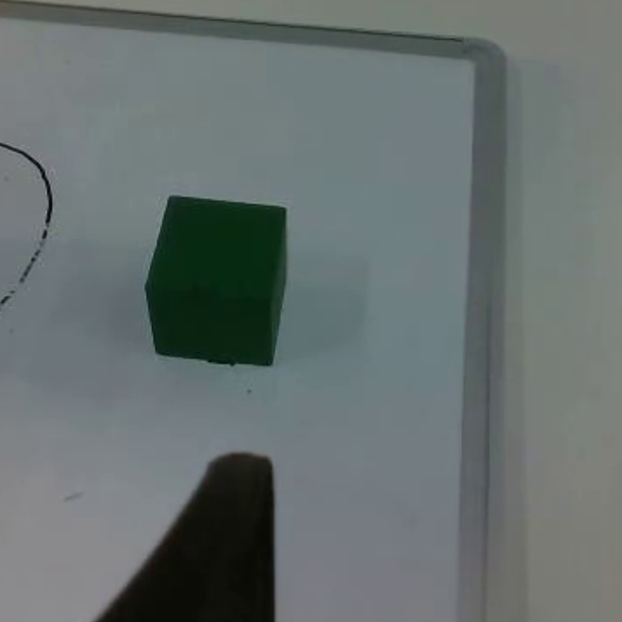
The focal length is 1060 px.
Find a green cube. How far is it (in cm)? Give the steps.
Position in the image: (220, 279)
Opposite edges: (207, 361), (223, 201)
Span in pixels = sqrt((223 - 207)**2 + (361 - 201)**2) = 161 px
True span ~ 6.7 cm
Distance = focal length * true span / span in pixels = 1060 * 6.7 / 161 = 44.1 cm
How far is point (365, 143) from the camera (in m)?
0.532
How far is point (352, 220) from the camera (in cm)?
49.8
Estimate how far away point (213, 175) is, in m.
0.516
